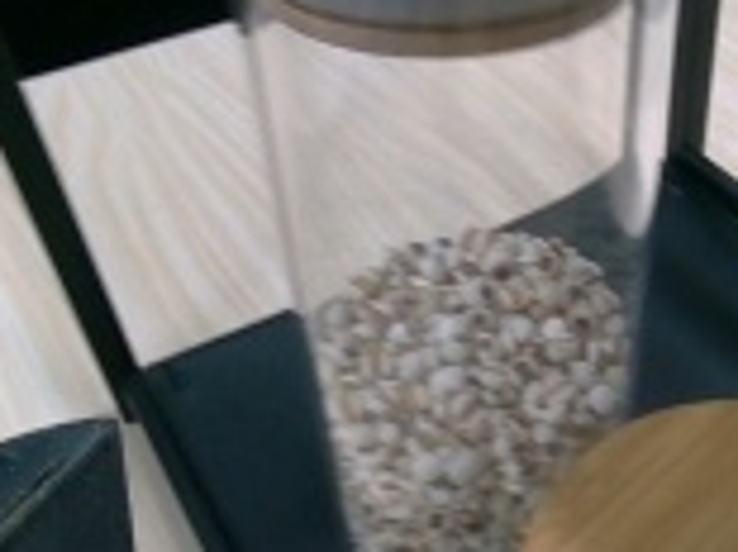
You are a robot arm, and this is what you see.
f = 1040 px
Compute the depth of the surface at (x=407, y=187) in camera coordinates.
0.167 metres
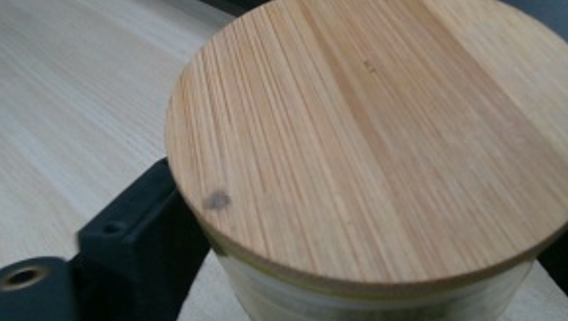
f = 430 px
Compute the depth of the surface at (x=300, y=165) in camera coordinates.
0.066 metres
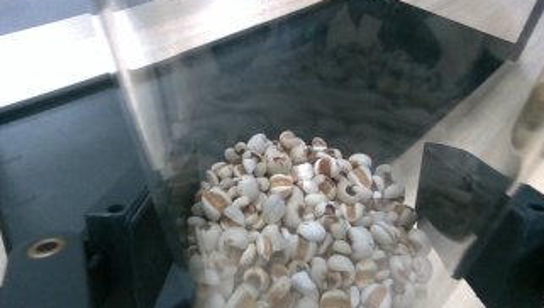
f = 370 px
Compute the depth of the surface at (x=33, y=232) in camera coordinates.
0.192 metres
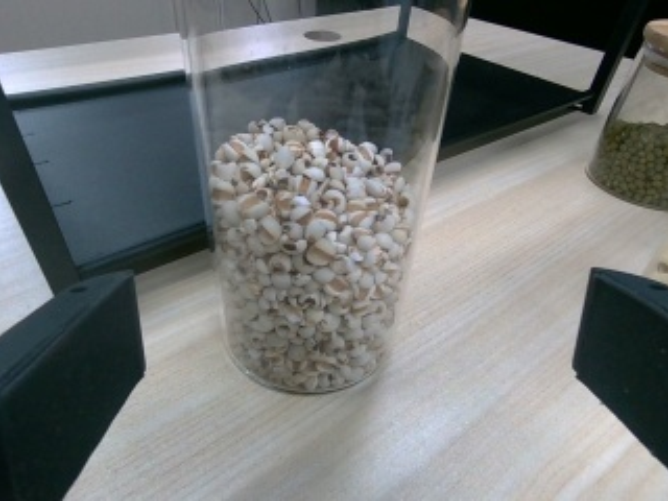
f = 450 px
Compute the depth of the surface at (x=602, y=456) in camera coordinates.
0.140 metres
